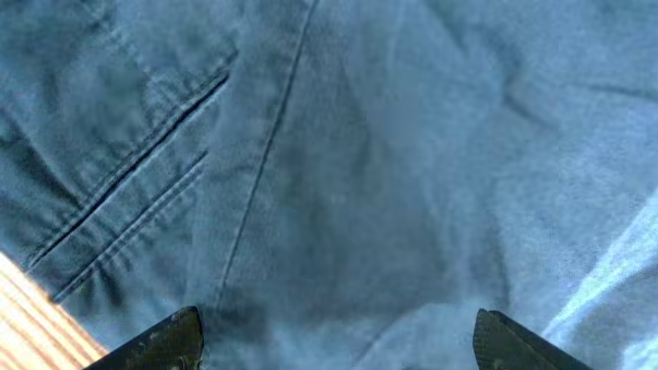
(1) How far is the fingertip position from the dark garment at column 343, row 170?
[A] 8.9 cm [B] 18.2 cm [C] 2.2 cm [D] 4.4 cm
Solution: [D] 4.4 cm
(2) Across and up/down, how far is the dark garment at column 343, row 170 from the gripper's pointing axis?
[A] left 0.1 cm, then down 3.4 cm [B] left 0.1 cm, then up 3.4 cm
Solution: [B] left 0.1 cm, then up 3.4 cm
